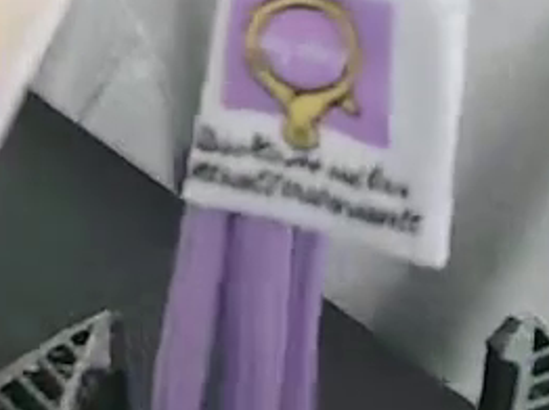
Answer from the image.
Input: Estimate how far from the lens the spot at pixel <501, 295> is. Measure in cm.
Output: Roughly 61.4 cm
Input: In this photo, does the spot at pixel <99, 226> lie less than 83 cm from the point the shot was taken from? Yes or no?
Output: Yes
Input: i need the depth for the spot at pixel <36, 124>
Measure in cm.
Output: Roughly 67.5 cm
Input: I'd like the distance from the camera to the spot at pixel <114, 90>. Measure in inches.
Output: Roughly 26.6 in
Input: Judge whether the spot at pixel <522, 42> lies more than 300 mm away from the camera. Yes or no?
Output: Yes
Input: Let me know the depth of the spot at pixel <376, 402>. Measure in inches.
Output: Roughly 20.5 in
